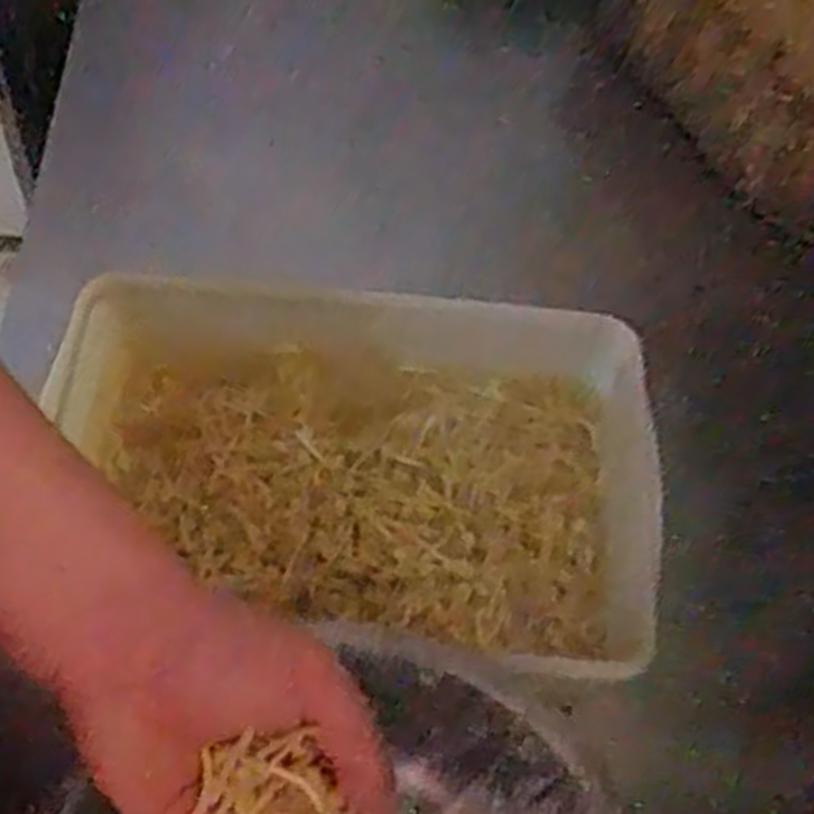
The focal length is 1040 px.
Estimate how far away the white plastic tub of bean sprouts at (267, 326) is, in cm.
60.3
